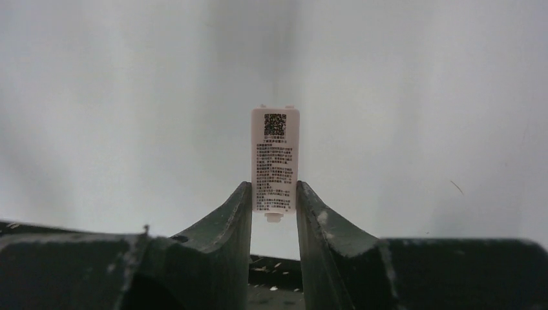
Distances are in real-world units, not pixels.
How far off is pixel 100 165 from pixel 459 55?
311mm

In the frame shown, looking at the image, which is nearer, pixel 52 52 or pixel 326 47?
pixel 326 47

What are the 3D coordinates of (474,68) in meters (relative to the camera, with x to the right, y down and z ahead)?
(0.139, -0.062, 0.194)

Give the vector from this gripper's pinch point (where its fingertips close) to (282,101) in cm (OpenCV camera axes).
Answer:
(0.6, -6.0, 7.0)

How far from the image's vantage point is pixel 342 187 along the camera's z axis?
0.740 ft

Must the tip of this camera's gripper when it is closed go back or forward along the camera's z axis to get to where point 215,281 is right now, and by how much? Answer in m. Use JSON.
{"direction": "back", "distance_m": 0.096}

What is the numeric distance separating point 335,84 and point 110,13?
0.635 feet

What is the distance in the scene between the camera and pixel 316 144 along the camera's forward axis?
0.222 m

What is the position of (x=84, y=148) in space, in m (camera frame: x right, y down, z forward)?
(-0.179, -0.007, 0.257)

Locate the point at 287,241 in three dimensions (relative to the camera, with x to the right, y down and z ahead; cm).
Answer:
(1.0, 7.5, 24.4)

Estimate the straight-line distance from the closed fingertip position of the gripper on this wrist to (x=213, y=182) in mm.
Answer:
108

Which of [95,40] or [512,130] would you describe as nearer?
[512,130]

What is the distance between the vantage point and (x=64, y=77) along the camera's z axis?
0.807 ft

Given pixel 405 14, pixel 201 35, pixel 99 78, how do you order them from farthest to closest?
pixel 99 78, pixel 201 35, pixel 405 14

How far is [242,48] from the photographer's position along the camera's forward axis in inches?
8.53

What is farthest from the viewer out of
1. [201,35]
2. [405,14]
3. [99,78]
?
[99,78]

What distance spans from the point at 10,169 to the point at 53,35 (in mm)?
143

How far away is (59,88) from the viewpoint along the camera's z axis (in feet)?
0.817

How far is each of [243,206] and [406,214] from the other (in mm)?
167

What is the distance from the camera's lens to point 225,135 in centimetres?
23.3

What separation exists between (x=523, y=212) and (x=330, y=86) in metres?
0.174

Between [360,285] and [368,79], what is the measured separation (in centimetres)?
18.6

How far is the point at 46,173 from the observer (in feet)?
0.885

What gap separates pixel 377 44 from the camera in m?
0.201

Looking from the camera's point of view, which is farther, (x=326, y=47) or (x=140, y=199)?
(x=140, y=199)

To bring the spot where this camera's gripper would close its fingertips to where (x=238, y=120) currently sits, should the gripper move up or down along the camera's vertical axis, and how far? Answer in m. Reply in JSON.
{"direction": "up", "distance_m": 0.047}

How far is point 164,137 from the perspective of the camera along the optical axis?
0.794 ft
